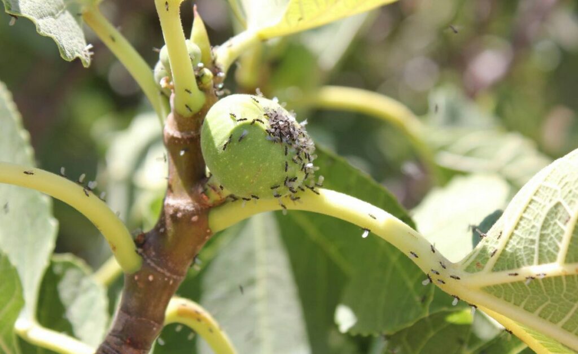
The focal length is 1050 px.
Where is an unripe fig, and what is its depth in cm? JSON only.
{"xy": [256, 147], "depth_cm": 25.9}
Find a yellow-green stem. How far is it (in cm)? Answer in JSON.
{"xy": [344, 213], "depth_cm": 27.0}
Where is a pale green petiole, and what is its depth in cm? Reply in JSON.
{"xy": [127, 58], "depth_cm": 29.0}
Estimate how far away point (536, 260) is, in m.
0.267
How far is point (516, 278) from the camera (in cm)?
26.7
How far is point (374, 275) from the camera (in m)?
0.343
